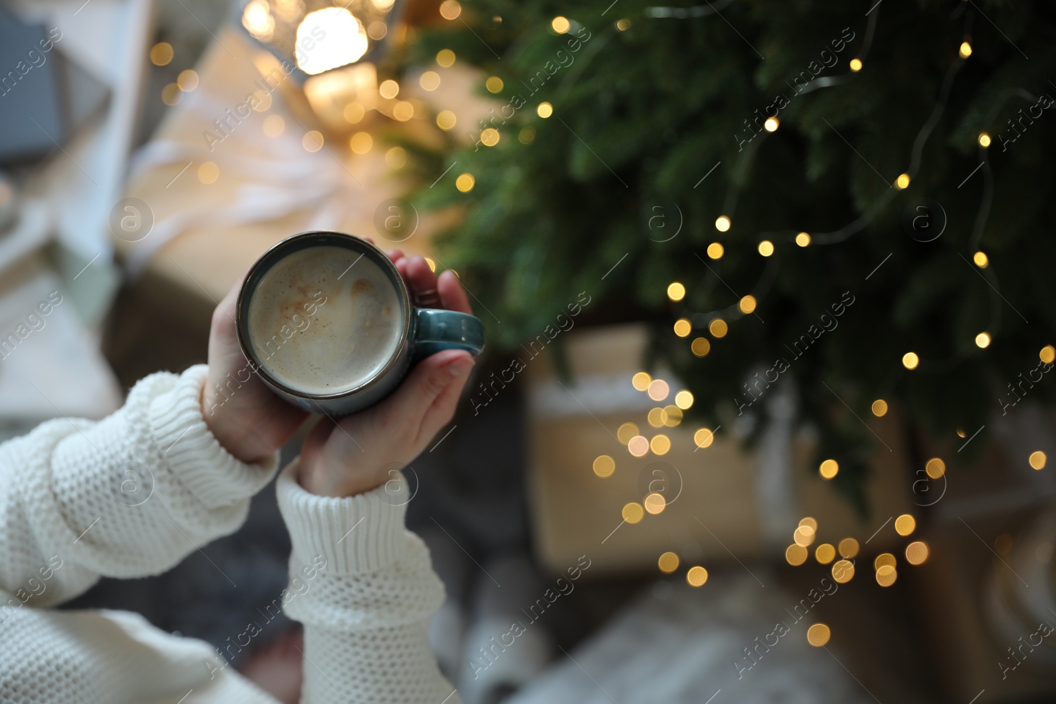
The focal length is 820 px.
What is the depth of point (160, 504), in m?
0.471
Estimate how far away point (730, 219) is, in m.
0.646
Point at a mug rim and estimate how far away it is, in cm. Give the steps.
Pixel: (272, 260)
Edge pixels: (235, 323), (406, 287)
Size in the image = √((406 − 235)² + (323 − 287)²) = 175 px
Physical size ≈ 8.6 cm
Distance = focal length × physical size ÷ size in the image = 820 × 8.6 ÷ 175 = 40.3 cm
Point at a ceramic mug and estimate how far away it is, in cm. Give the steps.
Pixel: (400, 355)
Edge pixels: (237, 306), (480, 350)
Size in the image = √((480 − 237)² + (350 − 306)²) = 247 px
Physical size ≈ 12.4 cm
Distance = focal length × physical size ÷ size in the image = 820 × 12.4 ÷ 247 = 41.2 cm
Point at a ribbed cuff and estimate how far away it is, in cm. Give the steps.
Pixel: (202, 447)
Edge pixels: (163, 392), (241, 499)
Size in the image = √((241 − 163)² + (499 − 392)²) = 132 px
Physical size ≈ 7.4 cm
Distance = focal length × physical size ÷ size in the image = 820 × 7.4 ÷ 132 = 46.0 cm
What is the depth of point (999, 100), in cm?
53.1
